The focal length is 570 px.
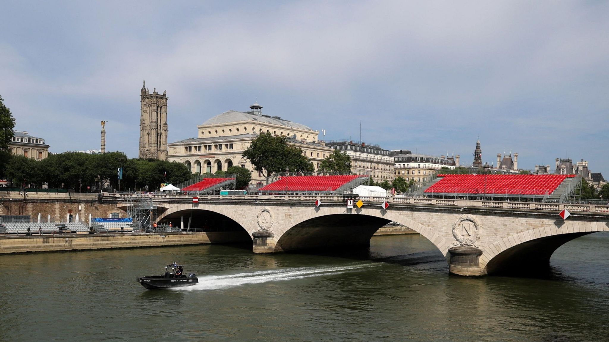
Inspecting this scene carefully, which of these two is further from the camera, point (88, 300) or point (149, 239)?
point (149, 239)

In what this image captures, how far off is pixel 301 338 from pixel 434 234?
22.6 metres

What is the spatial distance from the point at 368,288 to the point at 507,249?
11992mm

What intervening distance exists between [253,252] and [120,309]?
102 feet

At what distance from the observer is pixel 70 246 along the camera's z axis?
220 ft

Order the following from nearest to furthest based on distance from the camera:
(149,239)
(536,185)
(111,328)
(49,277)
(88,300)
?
(111,328) < (88,300) < (49,277) < (536,185) < (149,239)

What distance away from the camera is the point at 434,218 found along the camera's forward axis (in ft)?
173

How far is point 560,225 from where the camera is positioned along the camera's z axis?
4431 centimetres

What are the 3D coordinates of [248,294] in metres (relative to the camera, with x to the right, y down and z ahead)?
(-4.44, 9.71, 45.03)

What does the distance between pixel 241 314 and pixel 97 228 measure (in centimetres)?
4301

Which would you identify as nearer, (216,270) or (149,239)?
(216,270)

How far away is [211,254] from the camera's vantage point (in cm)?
6900

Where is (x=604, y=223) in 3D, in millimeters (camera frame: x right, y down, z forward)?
(22116, 3882, 42125)

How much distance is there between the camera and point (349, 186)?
7756 cm

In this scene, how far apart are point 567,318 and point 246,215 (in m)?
41.7

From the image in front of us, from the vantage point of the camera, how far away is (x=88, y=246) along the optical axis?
2692 inches

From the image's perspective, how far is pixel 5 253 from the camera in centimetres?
6178

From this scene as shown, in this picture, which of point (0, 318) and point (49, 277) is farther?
point (49, 277)

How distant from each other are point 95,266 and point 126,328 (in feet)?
78.1

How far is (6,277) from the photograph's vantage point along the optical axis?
162 ft

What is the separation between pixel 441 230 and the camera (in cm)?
5206

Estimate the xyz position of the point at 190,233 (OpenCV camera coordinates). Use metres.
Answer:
(-15.71, 8.58, 78.50)

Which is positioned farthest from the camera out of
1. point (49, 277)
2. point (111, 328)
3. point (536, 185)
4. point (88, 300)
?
point (536, 185)
